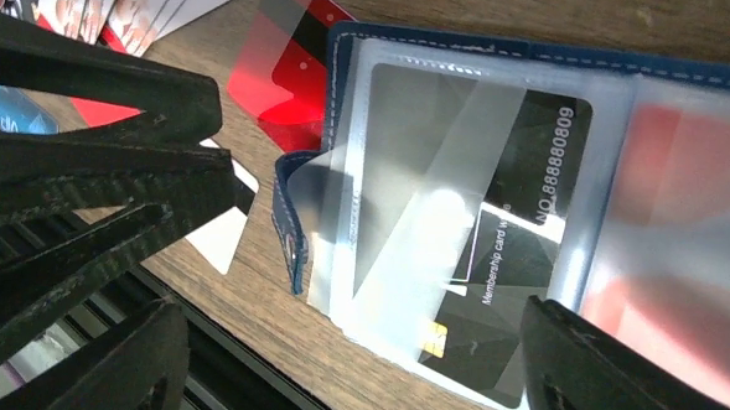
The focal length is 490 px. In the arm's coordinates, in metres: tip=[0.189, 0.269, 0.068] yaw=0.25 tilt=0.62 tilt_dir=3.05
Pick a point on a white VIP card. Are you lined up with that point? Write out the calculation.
White VIP card: pixel (217, 238)
Spot straight below the gripper: (442, 252)
Error right in the image ≈ -0.107 m
Error up in the image ≈ -0.027 m, after correcting for the viewing angle (in raw pixels, the point is above the landing spot)
Image right, in the arm's axes = (cos(yaw), sin(yaw)) = (cos(0.25), sin(0.25)) = (0.969, 0.247)
Image up, in the arm's axes = (-sin(yaw), cos(yaw)) = (-0.247, 0.969)
Move = error right × image right + error up × image up = -0.107 × (0.969, 0.247) + (-0.027) × (-0.247, 0.969) = (-0.097, -0.053) m
New position = tip + move = (0.189, 0.269) + (-0.097, -0.053) = (0.092, 0.216) m
Length of the move = √((-0.097)² + (-0.053)²) = 0.111 m
Lined up (within 0.02 m)? 0.111 ≥ 0.02, so no
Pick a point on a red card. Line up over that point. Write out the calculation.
Red card: pixel (278, 79)
Spot straight below the gripper: (442, 252)
Error right in the image ≈ -0.067 m
Error up in the image ≈ 0.041 m
Image right, in the arm's axes = (cos(yaw), sin(yaw)) = (cos(0.25), sin(0.25)) = (0.969, 0.247)
Image up, in the arm's axes = (-sin(yaw), cos(yaw)) = (-0.247, 0.969)
Move = error right × image right + error up × image up = -0.067 × (0.969, 0.247) + 0.041 × (-0.247, 0.969) = (-0.075, 0.023) m
New position = tip + move = (0.189, 0.269) + (-0.075, 0.023) = (0.114, 0.292) m
Length of the move = √((-0.075)² + 0.023²) = 0.078 m
Lined up before the move (within 0.02 m)? 0.078 ≥ 0.02, so no
